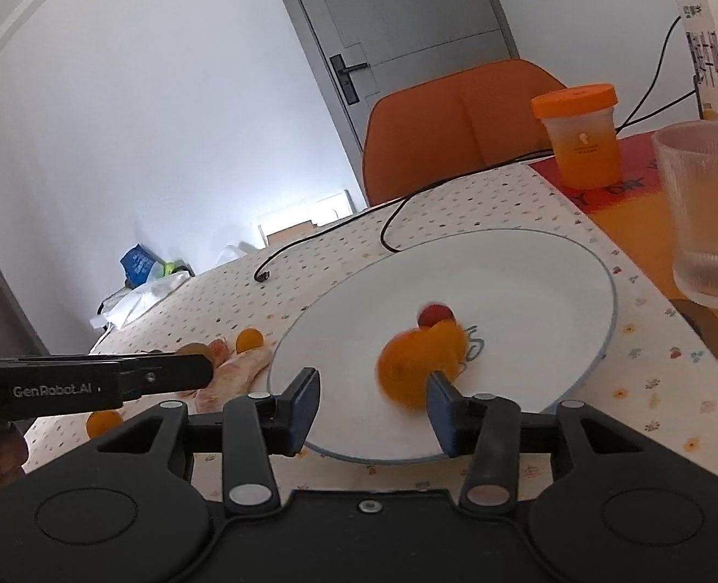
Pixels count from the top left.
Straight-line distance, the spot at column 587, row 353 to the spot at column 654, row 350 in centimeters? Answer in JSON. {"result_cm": 5.9}
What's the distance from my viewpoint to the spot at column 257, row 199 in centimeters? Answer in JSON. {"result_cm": 187.0}
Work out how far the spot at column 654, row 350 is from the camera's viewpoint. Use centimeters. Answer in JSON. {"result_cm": 17.2}
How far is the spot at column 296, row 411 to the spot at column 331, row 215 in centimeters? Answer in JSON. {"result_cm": 181.4}
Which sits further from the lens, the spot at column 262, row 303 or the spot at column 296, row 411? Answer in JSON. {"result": "spot at column 262, row 303"}
